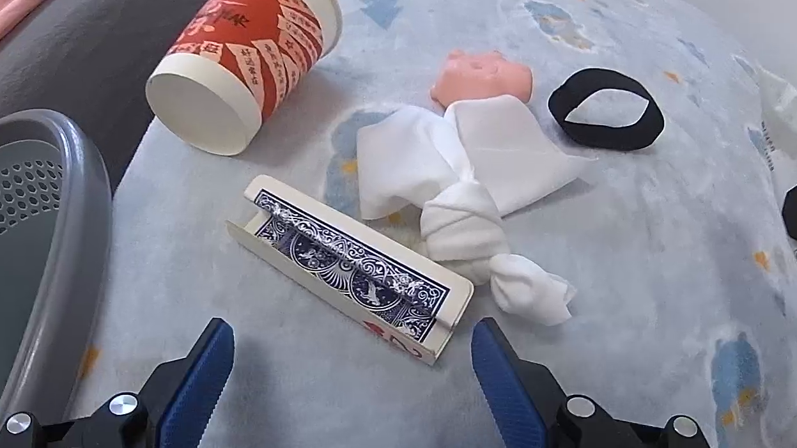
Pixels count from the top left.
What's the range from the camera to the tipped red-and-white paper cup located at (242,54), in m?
It's about 0.138 meters away.

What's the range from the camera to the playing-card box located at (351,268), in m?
It's about 0.125 meters away.

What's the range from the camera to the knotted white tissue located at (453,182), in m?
It's about 0.124 meters away.

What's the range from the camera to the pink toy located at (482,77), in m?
It's about 0.164 meters away.

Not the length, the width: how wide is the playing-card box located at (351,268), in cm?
The playing-card box located at (351,268): about 2.8 centimeters.

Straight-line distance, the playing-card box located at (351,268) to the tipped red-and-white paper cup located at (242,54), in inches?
Best guess: 3.6 inches.

